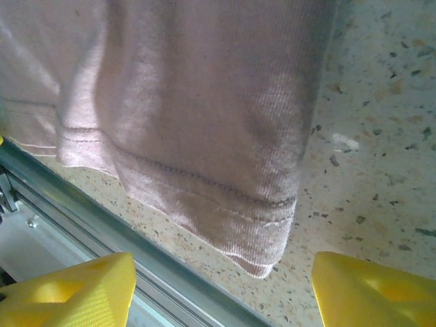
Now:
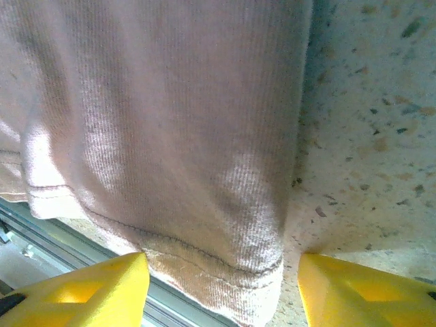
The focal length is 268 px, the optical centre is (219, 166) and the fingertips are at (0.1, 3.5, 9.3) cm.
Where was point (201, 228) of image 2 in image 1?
[225, 159]
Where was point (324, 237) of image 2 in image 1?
[335, 188]
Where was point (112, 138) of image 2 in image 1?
[157, 70]
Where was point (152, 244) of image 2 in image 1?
[175, 180]
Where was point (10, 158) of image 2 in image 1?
[44, 110]
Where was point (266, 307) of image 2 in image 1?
[274, 246]
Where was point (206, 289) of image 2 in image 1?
[220, 226]
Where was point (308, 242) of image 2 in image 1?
[319, 195]
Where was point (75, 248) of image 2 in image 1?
[81, 216]
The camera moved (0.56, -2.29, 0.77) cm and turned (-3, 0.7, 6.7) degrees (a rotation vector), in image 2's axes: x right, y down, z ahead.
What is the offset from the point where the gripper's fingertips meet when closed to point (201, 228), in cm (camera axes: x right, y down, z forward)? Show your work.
In image 1: (225, 159)
Lens distortion: small
Without the rotation = (225, 159) rotated by (3, -0.7, -6.7) degrees = (220, 144)
Disparity in y = 144 − 228 = -84 px
Pixels from centre = 144 − 166 = -22 px
Depth = (focal length × move down − pixels from centre × move ahead) / disparity = (268 × (-2.29) − (-22) × 0.77) / (-84) = (-613.72 − (-16.94)) / (-84) = -596.78 / (-84) = 7.1 cm
Right of the camera = (x − centre x) × depth / focal length = (201 − 219) × 7.1 / 268 = -0.5 cm
Down from the camera = (y − centre y) × depth / focal length = (228 − 166) × 7.1 / 268 = 1.6 cm
Offset = (right, down, depth) − fingertips = (-0.5, 1.6, 7.1) − (0.1, 3.5, 9.3) = (-0.6, -1.9, -2.2) cm
Between the fingers? no
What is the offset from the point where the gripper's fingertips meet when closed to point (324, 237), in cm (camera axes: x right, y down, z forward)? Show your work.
In image 1: (335, 188)
Lens distortion: small
Without the rotation = (335, 188) rotated by (3, -0.7, -6.7) degrees = (332, 160)
Disparity in y = 160 − 237 = -77 px
Pixels from centre = 160 − 166 = -6 px
Depth = (focal length × move down − pixels from centre × move ahead) / disparity = (268 × (-2.29) − (-6) × 0.77) / (-77) = (-613.72 − (-4.62)) / (-77) = -609.1 / (-77) = 7.9 cm
Right of the camera = (x − centre x) × depth / focal length = (324 − 219) × 7.9 / 268 = 3.1 cm
Down from the camera = (y − centre y) × depth / focal length = (237 − 166) × 7.9 / 268 = 2.1 cm
Offset = (right, down, depth) − fingertips = (3.1, 2.1, 7.9) − (0.1, 3.5, 9.3) = (3.0, -1.4, -1.4) cm
Between the fingers? maybe
